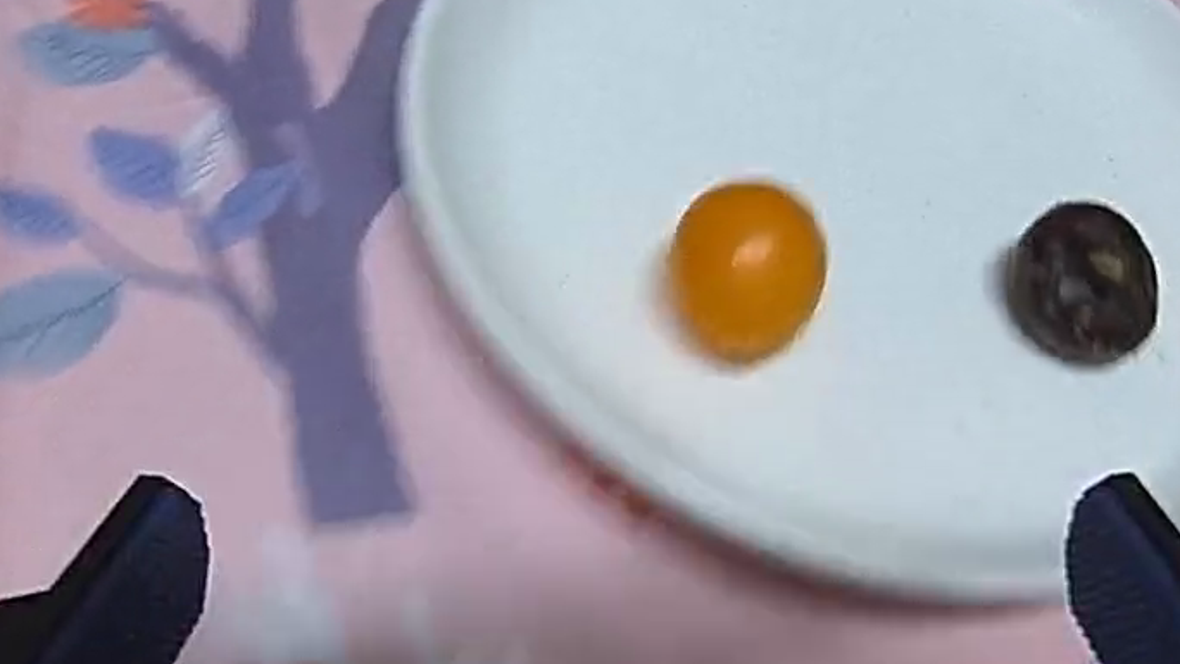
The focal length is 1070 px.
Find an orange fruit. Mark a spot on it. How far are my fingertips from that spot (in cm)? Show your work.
Where the fingertips would meet: at (632, 472), depth ≈ 13.1 cm
Orange fruit: at (749, 263), depth ≈ 22.1 cm
Forward = object depth − fingertip depth = 22.1 − 13.1 = 9.0 cm
Right of the fingertips ≈ 2.4 cm
Down from the fingertips ≈ -2.1 cm
Total distance = √(forward² + right² + down²) = √(9.0² + 2.4² + (-2.1)²) = 9.5 cm
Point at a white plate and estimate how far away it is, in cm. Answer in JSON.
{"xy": [854, 28], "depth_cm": 32.0}
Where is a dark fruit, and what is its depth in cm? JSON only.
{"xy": [1084, 269], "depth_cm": 24.7}
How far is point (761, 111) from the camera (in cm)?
29.3
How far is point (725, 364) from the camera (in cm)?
23.8
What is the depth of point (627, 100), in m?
0.286
